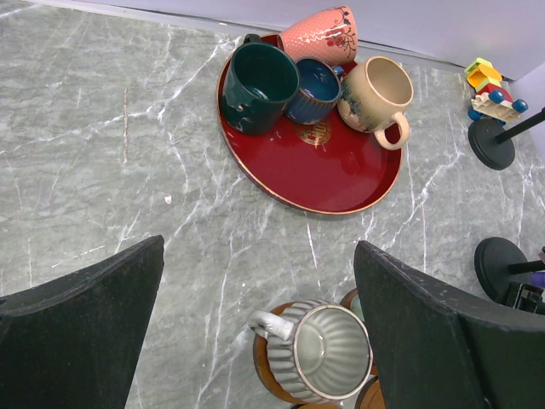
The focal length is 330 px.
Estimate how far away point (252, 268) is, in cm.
40.5
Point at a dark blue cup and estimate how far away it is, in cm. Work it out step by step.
Location: (324, 91)
Edge pixels: (308, 123), (322, 61)
Size in the image = sqrt((322 - 308)^2 + (123 - 61)^2) = 64 px
Real size ≈ 9.0 cm
Distance from the camera = focal length * real size / size in the image = 330 * 9.0 / 64 = 46.4 cm
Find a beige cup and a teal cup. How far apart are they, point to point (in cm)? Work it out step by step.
Beige cup: pixel (360, 108), depth ≈ 47.2 cm
Teal cup: pixel (261, 80), depth ≈ 45.4 cm
Gap in the image plane ≈ 14.3 cm
Depth gap = 47.2 - 45.4 = 1.8 cm
Total distance = sqrt(gap in the image plane^2 + depth gap^2) = sqrt(14.3^2 + 1.8^2) = 14.4 cm
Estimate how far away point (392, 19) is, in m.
0.60
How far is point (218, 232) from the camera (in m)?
0.41
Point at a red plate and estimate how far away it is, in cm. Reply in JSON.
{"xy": [326, 168], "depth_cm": 49.0}
